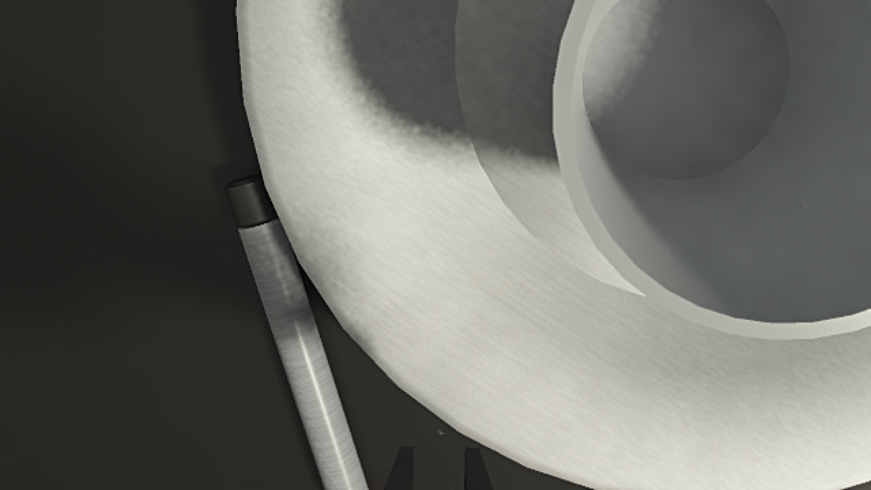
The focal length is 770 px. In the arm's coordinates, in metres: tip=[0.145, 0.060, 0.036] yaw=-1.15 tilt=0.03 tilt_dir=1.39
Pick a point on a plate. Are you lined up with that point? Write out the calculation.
Plate: pixel (506, 264)
Where the gripper would land: (444, 387)
Offset right in the image ≈ 0.016 m
Offset up in the image ≈ 0.030 m
Image right, in the arm's axes = (cos(yaw), sin(yaw)) = (cos(-1.15), sin(-1.15)) = (0.408, -0.913)
Image up, in the arm's axes = (-sin(yaw), cos(yaw)) = (0.913, 0.408)
Move = offset right * image right + offset up * image up = 0.016 * (0.408, -0.913) + 0.030 * (0.913, 0.408) = (0.034, -0.002) m
Goal = tip + move = (0.145, 0.060) + (0.034, -0.002) = (0.179, 0.058) m
Distance to move = sqrt(0.034^2 + (-0.002)^2) = 0.034 m
Lined up (within 0.02 m)? 0.034 >= 0.02, so no
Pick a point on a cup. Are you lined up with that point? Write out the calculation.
Cup: pixel (724, 157)
Where the gripper would land: (444, 387)
Offset right in the image ≈ 0.071 m
Offset up in the image ≈ 0.060 m
Image right, in the arm's axes = (cos(yaw), sin(yaw)) = (cos(-1.15), sin(-1.15)) = (0.408, -0.913)
Image up, in the arm's axes = (-sin(yaw), cos(yaw)) = (0.913, 0.408)
Move = offset right * image right + offset up * image up = 0.071 * (0.408, -0.913) + 0.060 * (0.913, 0.408) = (0.084, -0.040) m
Goal = tip + move = (0.145, 0.060) + (0.084, -0.040) = (0.229, 0.020) m
Distance to move = sqrt(0.084^2 + (-0.040)^2) = 0.093 m
Lined up (within 0.02 m)? 0.093 >= 0.02, so no
